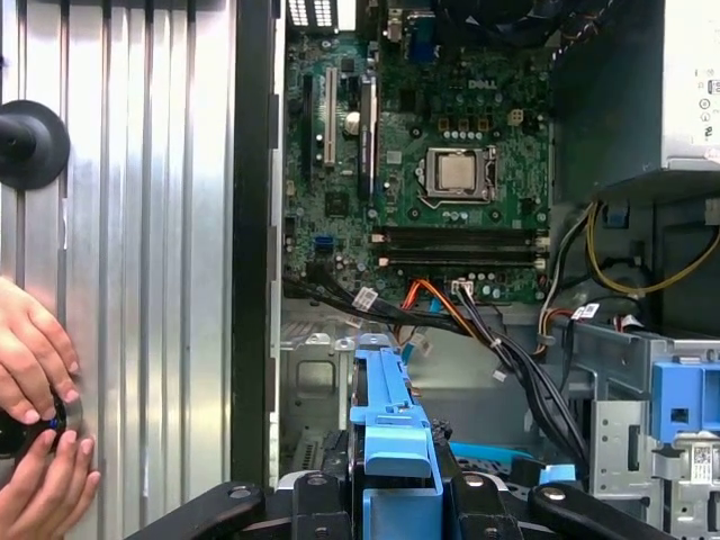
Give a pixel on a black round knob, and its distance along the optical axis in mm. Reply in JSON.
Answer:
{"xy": [28, 141], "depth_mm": 402}

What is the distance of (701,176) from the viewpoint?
0.938 ft

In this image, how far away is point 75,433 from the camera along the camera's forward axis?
422mm

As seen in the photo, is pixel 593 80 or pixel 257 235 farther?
pixel 593 80

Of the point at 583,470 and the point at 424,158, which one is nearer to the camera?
the point at 583,470

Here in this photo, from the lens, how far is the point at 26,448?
37.8cm

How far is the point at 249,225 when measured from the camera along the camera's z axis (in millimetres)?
251

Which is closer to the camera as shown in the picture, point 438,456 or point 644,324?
point 438,456

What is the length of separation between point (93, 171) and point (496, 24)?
0.38 metres

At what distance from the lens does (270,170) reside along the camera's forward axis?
0.25 m

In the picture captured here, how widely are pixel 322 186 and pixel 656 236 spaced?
12.61 inches

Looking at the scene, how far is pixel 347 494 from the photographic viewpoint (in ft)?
0.41

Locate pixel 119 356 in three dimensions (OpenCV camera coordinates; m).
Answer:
(-0.229, 0.076, 0.424)

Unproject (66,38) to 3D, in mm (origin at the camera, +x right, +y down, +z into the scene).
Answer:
(-276, -225, 418)

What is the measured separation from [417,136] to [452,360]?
0.21 meters

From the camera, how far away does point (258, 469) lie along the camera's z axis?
0.828 feet

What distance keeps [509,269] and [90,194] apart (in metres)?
0.40

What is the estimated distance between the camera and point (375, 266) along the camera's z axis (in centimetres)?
40.7
